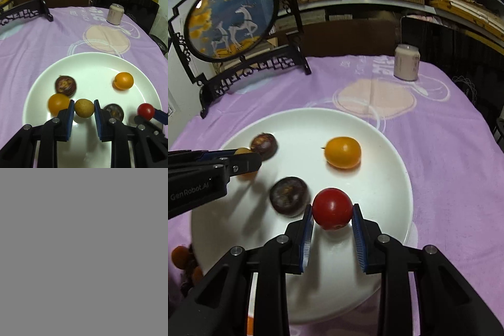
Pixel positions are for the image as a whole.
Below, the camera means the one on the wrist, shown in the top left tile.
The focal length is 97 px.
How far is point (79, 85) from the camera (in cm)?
18.3
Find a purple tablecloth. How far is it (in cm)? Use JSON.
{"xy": [4, 80], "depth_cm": 16.9}
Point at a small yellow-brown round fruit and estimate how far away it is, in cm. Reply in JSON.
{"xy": [84, 107], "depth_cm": 10.9}
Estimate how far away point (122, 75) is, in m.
0.171
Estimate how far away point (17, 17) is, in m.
0.267
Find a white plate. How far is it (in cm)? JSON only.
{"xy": [99, 56], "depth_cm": 19.9}
